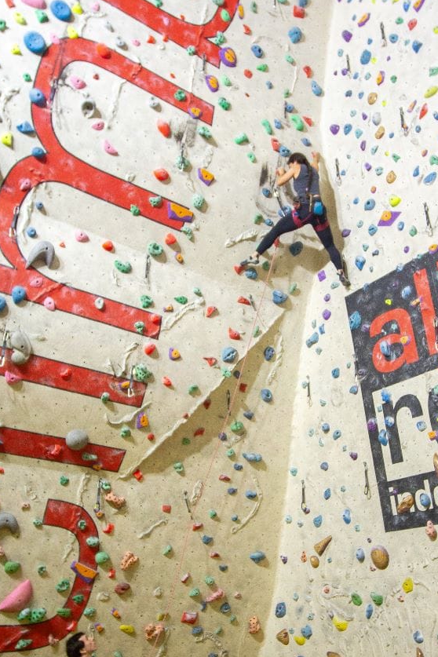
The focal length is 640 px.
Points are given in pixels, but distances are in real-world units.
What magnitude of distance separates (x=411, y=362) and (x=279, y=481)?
1262 mm

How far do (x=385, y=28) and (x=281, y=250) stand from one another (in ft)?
5.30

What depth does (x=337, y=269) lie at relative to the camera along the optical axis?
13.3 feet

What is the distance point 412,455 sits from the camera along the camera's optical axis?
129 inches

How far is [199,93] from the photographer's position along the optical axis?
4.14 meters

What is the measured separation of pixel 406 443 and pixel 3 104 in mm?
2753

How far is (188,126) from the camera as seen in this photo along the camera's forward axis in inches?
159

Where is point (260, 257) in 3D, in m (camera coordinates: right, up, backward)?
(0.28, 0.45, -4.18)

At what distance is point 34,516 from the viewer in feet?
10.5

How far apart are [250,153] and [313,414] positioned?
1754mm

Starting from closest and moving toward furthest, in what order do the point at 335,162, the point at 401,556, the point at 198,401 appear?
the point at 401,556
the point at 198,401
the point at 335,162

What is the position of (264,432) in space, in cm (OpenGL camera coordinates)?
(30, -69, -411)

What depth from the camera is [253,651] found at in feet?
12.7

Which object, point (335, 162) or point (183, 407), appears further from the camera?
point (335, 162)

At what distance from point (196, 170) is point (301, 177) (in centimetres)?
66

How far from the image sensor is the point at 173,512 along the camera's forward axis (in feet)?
11.9

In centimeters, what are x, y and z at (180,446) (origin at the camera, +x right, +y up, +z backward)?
(-22, -71, -373)

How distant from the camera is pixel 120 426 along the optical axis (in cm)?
355

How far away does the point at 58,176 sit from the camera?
355 centimetres

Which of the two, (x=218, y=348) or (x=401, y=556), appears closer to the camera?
(x=401, y=556)

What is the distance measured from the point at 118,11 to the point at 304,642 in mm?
3875

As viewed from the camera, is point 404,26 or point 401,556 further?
point 404,26

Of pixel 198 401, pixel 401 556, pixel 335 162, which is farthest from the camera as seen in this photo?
pixel 335 162
